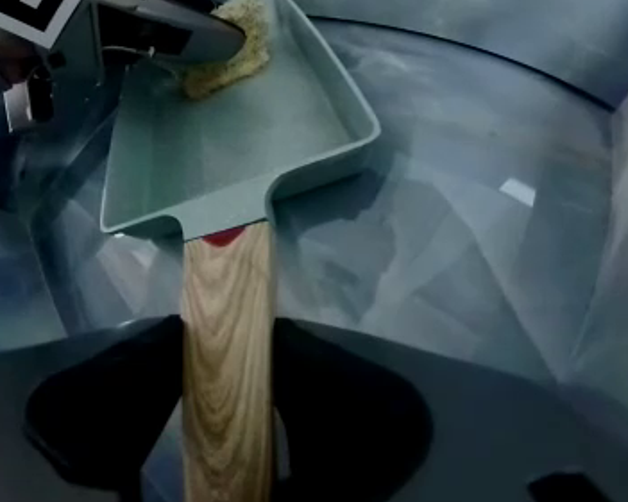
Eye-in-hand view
For this image, is the camera closer to the scrubber near (251, 56) or not, when compared with the spot at (126, 49)? Reply YES or NO.
Answer: NO
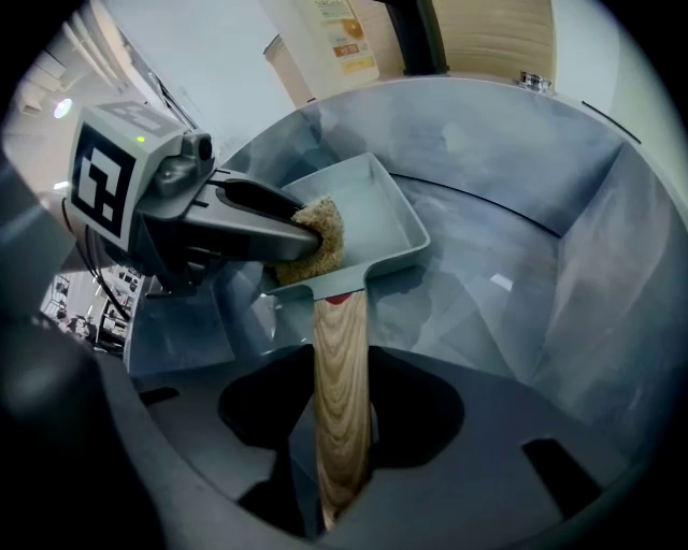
For this image, is the camera closer to the spot at (404, 133) or not, when compared with the spot at (258, 220)? Reply YES or NO.
Answer: NO
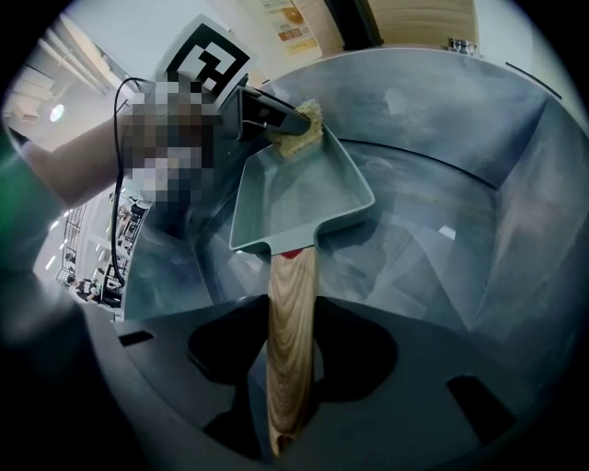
For this image, is the camera closer to the spot at (288, 243) or not, when compared with the scrubber near (313, 121)? Reply YES or NO.
Answer: YES
